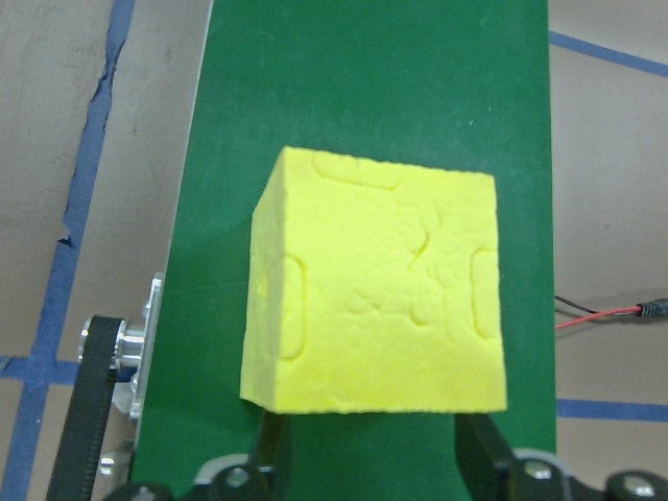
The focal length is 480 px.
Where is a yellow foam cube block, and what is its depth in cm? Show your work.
Position in the image: (375, 283)
Edge pixels: (373, 161), (373, 411)
Size in the image = 411 - 161 = 250 px
Physical size ≈ 6.1 cm
Depth = focal length × physical size / size in the image = 480 × 6.1 / 250 = 11.7 cm
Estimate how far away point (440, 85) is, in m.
0.204
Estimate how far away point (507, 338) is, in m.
0.186
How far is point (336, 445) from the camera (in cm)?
16.5
